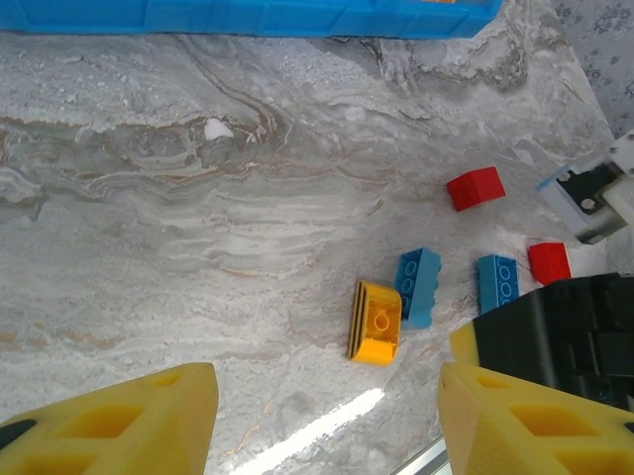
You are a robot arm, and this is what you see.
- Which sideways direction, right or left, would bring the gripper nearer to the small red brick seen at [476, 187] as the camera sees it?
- Right
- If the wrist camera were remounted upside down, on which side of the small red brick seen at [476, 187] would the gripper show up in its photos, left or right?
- Right
